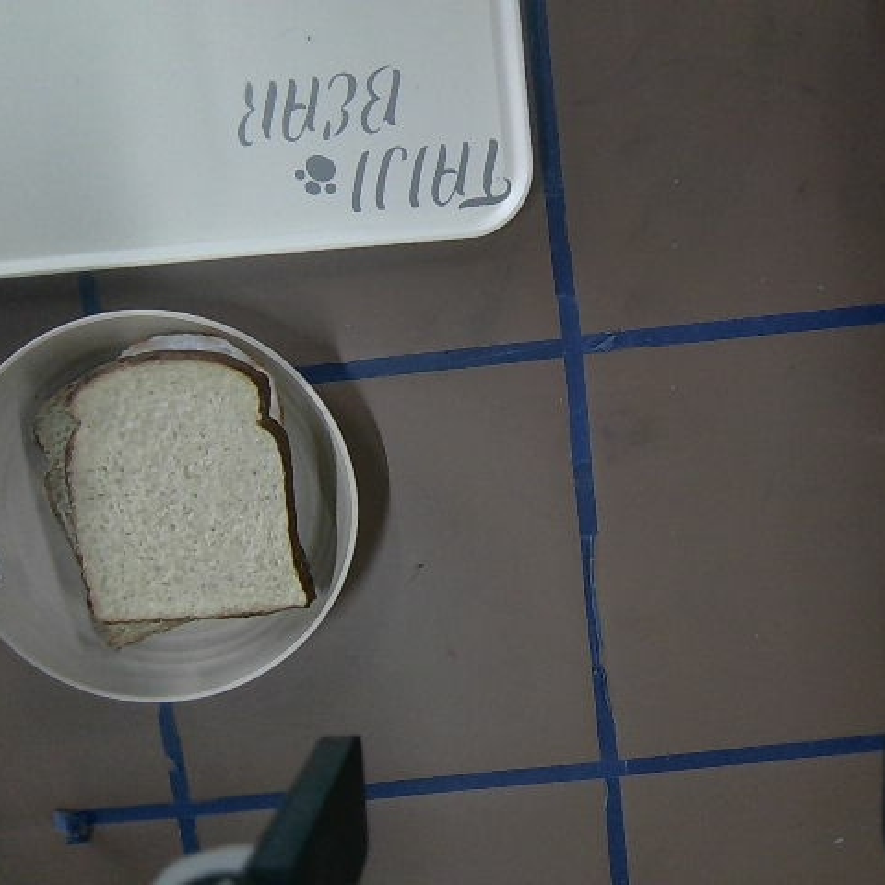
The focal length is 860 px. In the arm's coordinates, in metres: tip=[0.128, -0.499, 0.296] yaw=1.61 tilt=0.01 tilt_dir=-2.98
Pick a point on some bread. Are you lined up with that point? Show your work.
Bread: pixel (168, 487)
Going straight down, the gripper lands at: (580, 495)
Gap right in the image ~ -0.206 m
Gap up in the image ~ 0.013 m
Image right, in the arm's axes = (cos(yaw), sin(yaw)) = (cos(1.61), sin(1.61)) = (-0.039, 0.999)
Image up, in the arm's axes = (-sin(yaw), cos(yaw)) = (-0.999, -0.039)
Move = gap right * image right + gap up * image up = -0.206 * (-0.039, 0.999) + 0.013 * (-0.999, -0.039) = (-0.005, -0.206) m
Goal = tip + move = (0.128, -0.499) + (-0.005, -0.206) = (0.123, -0.705) m
Distance to move = sqrt((-0.005)**2 + (-0.206)**2) = 0.206 m
Lined up (within 0.02 m)? 0.206 >= 0.02, so no
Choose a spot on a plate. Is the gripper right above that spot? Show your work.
Plate: pixel (37, 609)
Going straight down, the gripper lands at: (580, 495)
Gap right in the image ~ -0.290 m
Gap up in the image ~ -0.055 m
Image right, in the arm's axes = (cos(yaw), sin(yaw)) = (cos(1.61), sin(1.61)) = (-0.039, 0.999)
Image up, in the arm's axes = (-sin(yaw), cos(yaw)) = (-0.999, -0.039)
Move = gap right * image right + gap up * image up = -0.290 * (-0.039, 0.999) + (-0.055) * (-0.999, -0.039) = (0.066, -0.288) m
Goal = tip + move = (0.128, -0.499) + (0.066, -0.288) = (0.194, -0.787) m
Distance to move = sqrt(0.066**2 + (-0.288)**2) = 0.295 m
Lined up (within 0.02 m)? 0.295 >= 0.02, so no
